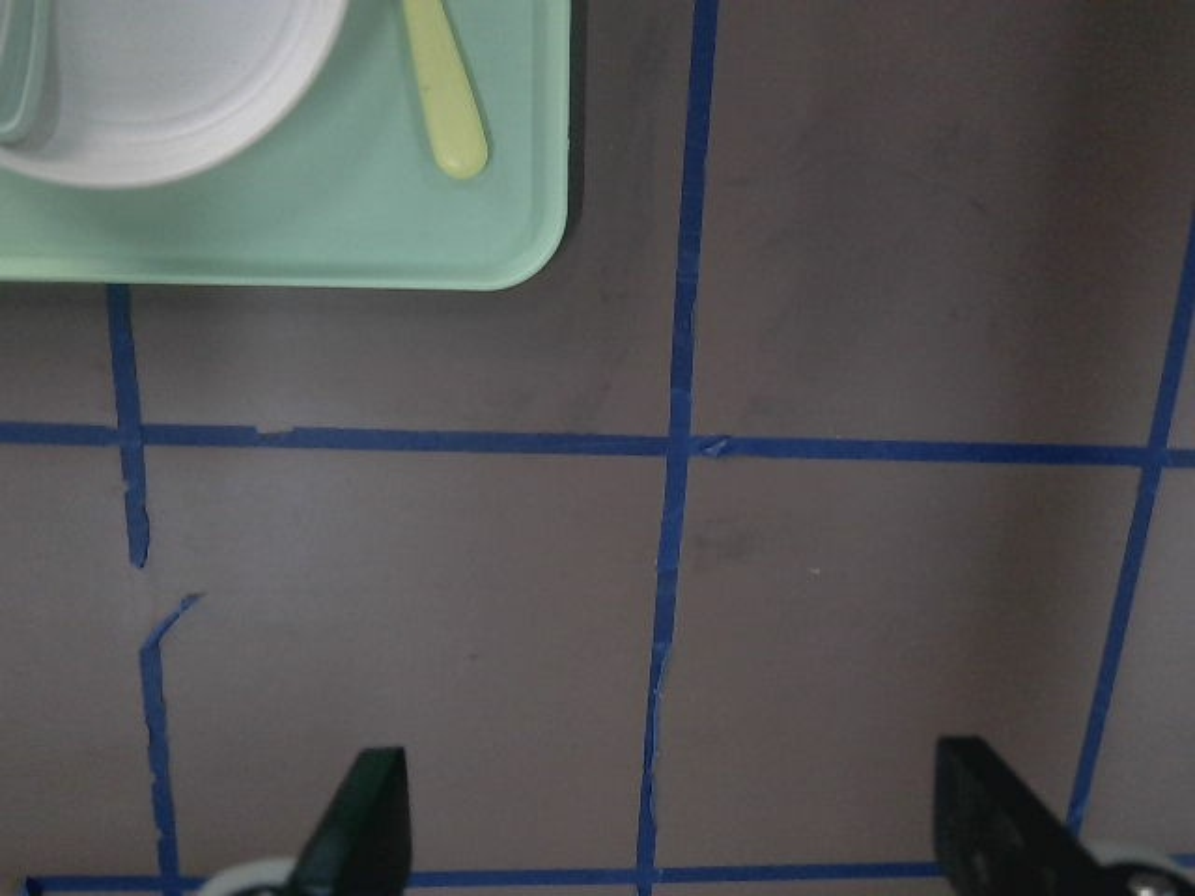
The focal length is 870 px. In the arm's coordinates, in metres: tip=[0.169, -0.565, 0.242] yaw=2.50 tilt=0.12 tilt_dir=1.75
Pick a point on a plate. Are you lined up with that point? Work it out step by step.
Plate: pixel (163, 88)
Going straight down, the gripper lands at: (586, 479)
Offset right in the picture ~ -0.167 m
Offset up in the picture ~ 0.170 m
Picture right, in the arm's axes = (cos(yaw), sin(yaw)) = (cos(2.50), sin(2.50)) = (-0.801, 0.598)
Picture up, in the arm's axes = (-sin(yaw), cos(yaw)) = (-0.598, -0.801)
Move = offset right * picture right + offset up * picture up = -0.167 * (-0.801, 0.598) + 0.170 * (-0.598, -0.801) = (0.032, -0.236) m
New position = tip + move = (0.169, -0.565) + (0.032, -0.236) = (0.201, -0.801) m
Length of the move = sqrt(0.032**2 + (-0.236)**2) = 0.238 m
Lined up (within 0.02 m)? 0.238 >= 0.02, so no
